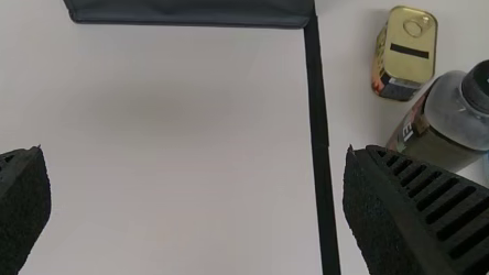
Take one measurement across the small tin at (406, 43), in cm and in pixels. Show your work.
Physical span ~ 10.7 cm
Opposite edges: (398, 100), (412, 8)
Apparent span = sqrt((412 - 398)**2 + (100 - 8)**2) = 93 px
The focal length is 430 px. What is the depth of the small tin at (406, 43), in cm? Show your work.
Distance from the camera = focal length * physical span / apparent span = 430 * 10.7 / 93 = 49.5 cm
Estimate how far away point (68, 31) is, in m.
0.529
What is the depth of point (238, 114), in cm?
48.6
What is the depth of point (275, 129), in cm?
48.0
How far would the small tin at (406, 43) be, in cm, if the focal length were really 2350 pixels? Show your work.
Distance from the camera = focal length * physical span / apparent span = 2350 * 10.7 / 93 = 270.4 cm
